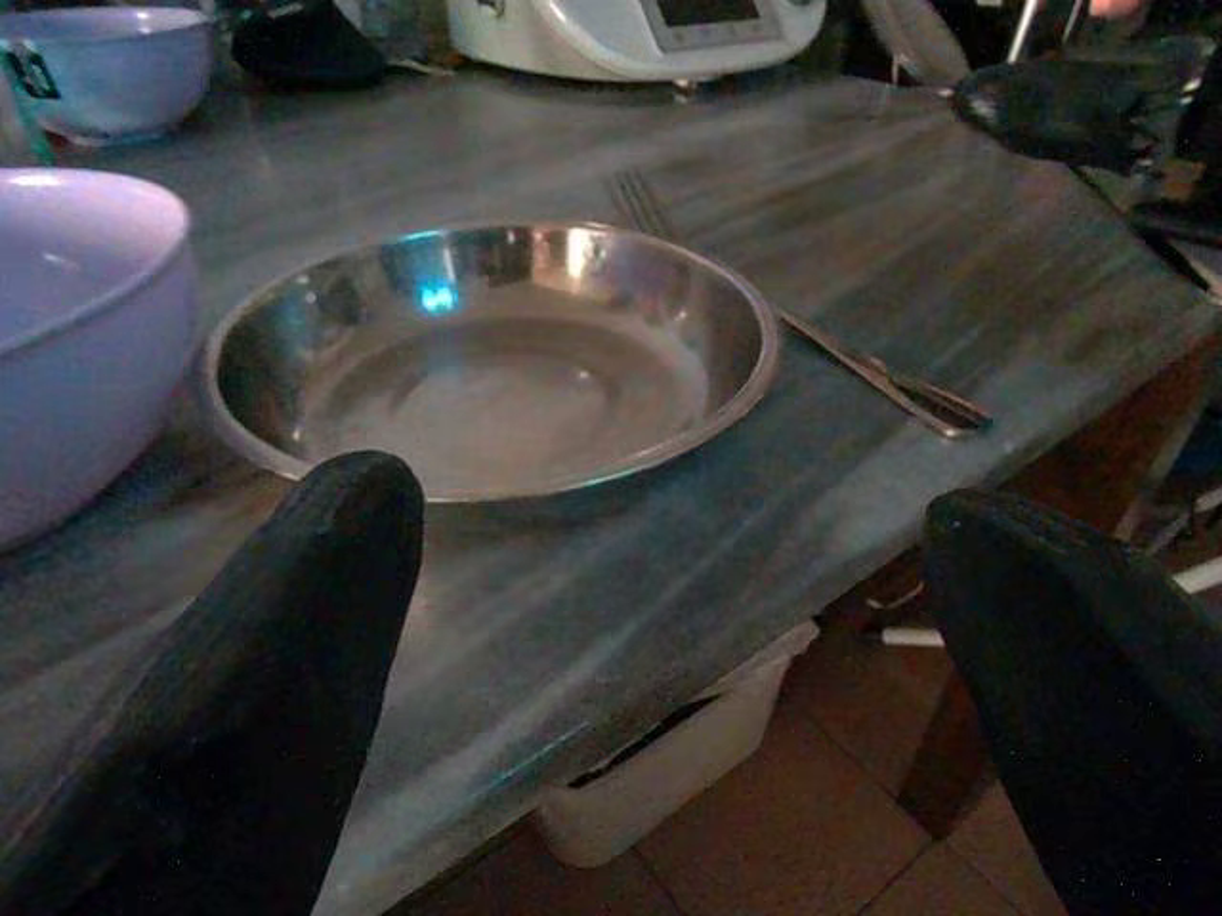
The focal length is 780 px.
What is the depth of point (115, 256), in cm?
22.3
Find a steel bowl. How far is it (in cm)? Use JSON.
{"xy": [527, 361], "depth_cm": 25.7}
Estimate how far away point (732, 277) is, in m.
0.261
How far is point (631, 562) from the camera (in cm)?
19.0
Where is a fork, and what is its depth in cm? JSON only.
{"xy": [940, 409], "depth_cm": 24.3}
